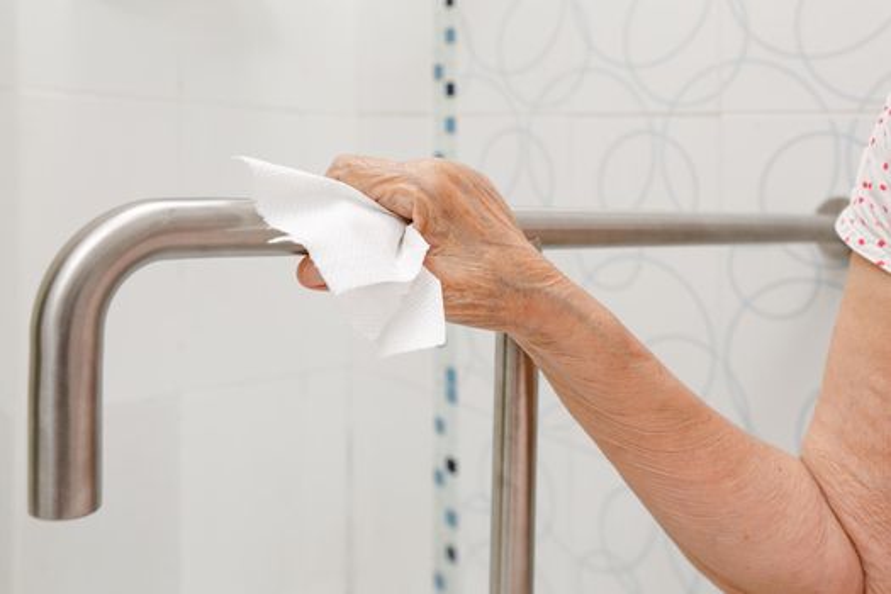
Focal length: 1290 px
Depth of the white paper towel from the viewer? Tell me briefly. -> The white paper towel sits 66.4 centimetres from the camera.
